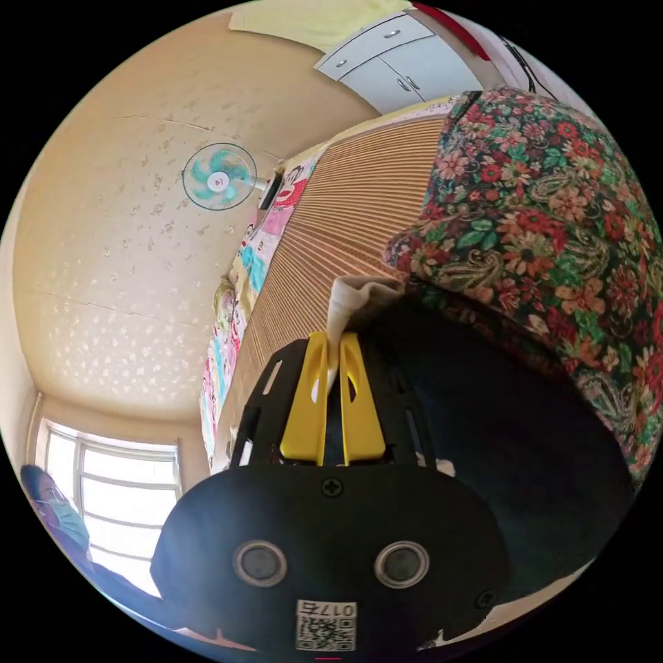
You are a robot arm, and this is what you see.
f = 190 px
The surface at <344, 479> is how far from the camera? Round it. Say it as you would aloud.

five centimetres

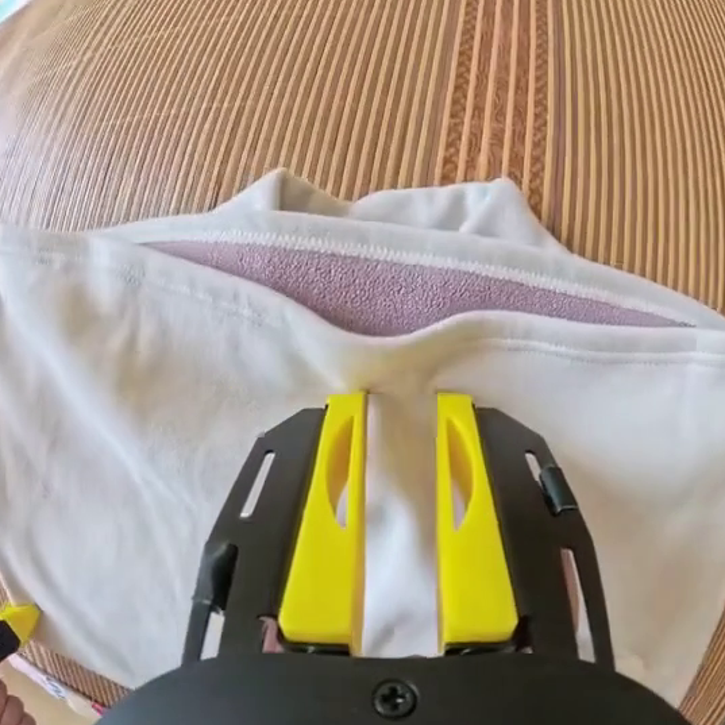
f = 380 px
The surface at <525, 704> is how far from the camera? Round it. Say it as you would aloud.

four centimetres

